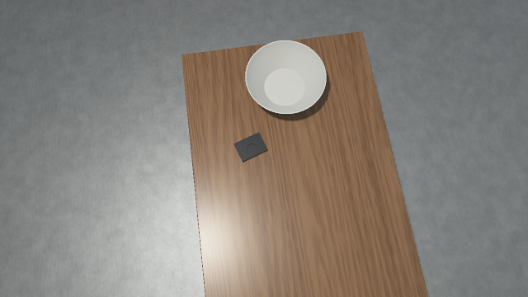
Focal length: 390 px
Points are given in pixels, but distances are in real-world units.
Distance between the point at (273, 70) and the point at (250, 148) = 25.6 centimeters
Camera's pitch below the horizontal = 74 deg
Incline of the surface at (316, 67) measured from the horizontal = 56 deg
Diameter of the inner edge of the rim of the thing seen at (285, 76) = 22.2 centimeters
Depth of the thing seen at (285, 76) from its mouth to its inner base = 7.0 centimeters
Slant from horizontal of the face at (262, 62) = 54 deg
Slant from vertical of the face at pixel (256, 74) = 37 deg
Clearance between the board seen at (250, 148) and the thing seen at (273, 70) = 7.5 centimeters
